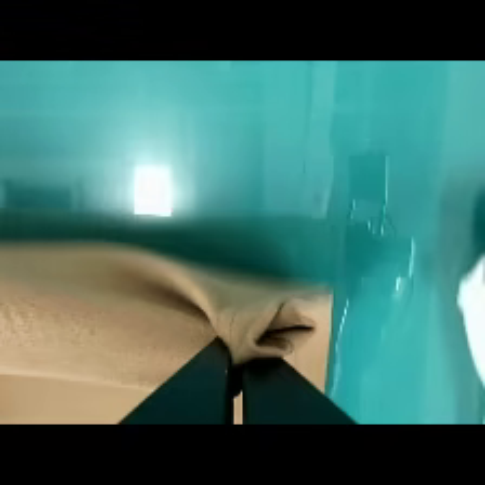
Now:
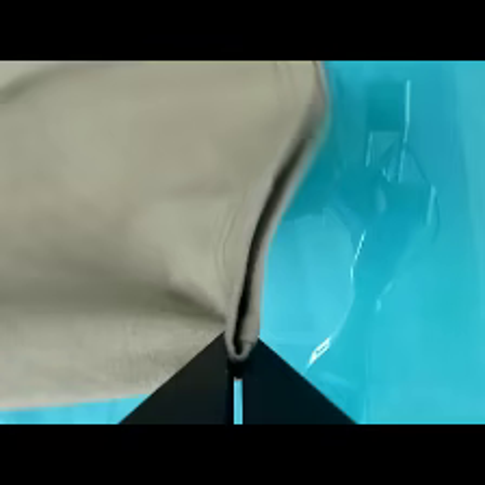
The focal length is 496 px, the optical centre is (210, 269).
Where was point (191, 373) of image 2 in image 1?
on the gripper
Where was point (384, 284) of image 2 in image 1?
out of view
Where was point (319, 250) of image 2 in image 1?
out of view
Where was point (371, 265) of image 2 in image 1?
out of view
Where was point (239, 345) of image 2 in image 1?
on the gripper
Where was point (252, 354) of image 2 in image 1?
on the gripper
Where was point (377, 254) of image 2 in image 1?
out of view
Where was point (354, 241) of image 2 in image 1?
out of view
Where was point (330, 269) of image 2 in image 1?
out of view
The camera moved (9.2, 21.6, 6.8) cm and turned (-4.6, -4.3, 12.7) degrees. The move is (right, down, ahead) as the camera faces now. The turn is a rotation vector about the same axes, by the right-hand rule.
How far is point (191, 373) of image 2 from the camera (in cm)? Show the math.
Match in image 1: it moves with the camera, so can't triangulate
Depth by eye ≈ 13.1 cm
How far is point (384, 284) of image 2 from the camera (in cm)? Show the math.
Match in image 1: out of view, so can't triangulate
Depth by eye ≈ 30.5 cm
